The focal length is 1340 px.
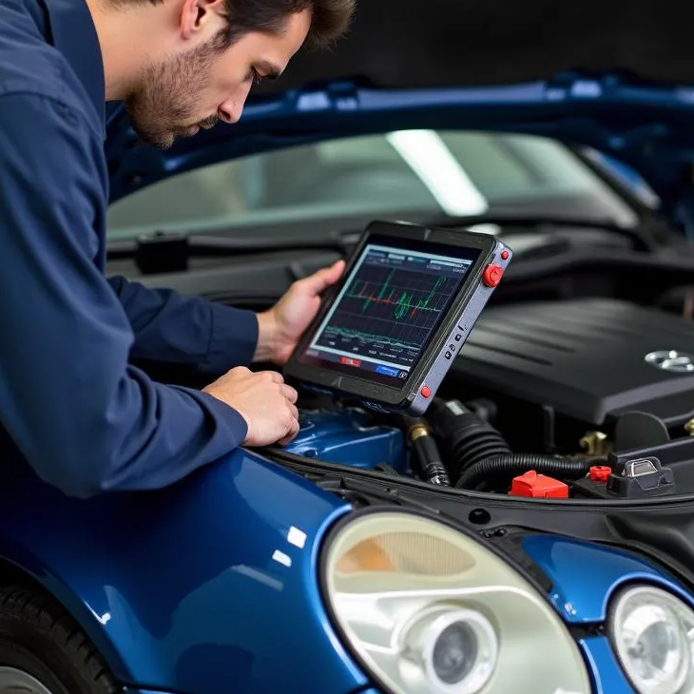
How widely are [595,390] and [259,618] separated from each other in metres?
0.79

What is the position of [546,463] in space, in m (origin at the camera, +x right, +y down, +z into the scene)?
(0.26, 0.15, 1.75)

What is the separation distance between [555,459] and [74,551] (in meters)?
0.64

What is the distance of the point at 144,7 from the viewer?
1539 mm

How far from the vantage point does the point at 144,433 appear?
1399mm

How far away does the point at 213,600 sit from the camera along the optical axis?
138cm

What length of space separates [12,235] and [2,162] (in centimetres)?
7

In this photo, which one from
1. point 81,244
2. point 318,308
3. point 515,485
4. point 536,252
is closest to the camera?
point 81,244

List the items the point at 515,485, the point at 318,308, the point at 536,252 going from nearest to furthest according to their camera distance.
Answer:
the point at 515,485 < the point at 318,308 < the point at 536,252

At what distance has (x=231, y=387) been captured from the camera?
165cm

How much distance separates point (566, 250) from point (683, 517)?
1118 mm

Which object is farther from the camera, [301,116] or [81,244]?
[301,116]

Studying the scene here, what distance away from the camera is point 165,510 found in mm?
1471

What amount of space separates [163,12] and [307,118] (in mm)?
838

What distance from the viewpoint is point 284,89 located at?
2.29m

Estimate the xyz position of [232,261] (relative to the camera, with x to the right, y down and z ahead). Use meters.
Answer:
(-0.21, -0.16, 2.47)

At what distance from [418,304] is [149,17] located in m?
0.56

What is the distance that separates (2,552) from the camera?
1569 millimetres

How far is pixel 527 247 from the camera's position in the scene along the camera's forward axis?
2609 millimetres

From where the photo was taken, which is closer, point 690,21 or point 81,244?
point 81,244

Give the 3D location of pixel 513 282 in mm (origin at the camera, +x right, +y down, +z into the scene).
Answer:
(310, -119, 2485)

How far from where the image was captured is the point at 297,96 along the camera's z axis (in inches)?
91.2

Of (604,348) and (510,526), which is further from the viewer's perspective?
(604,348)
